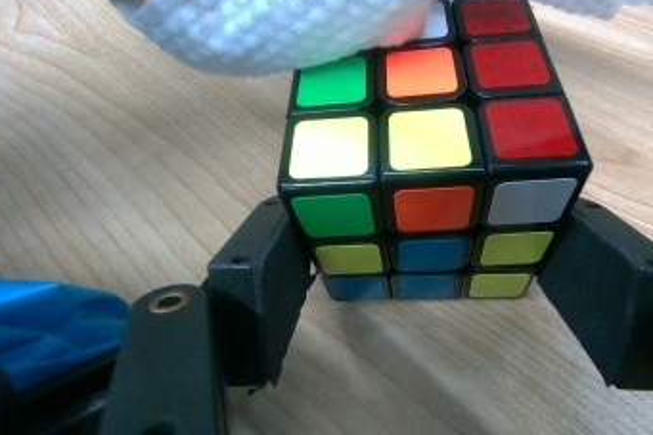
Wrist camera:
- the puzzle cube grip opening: 0.052 m
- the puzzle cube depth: 0.071 m
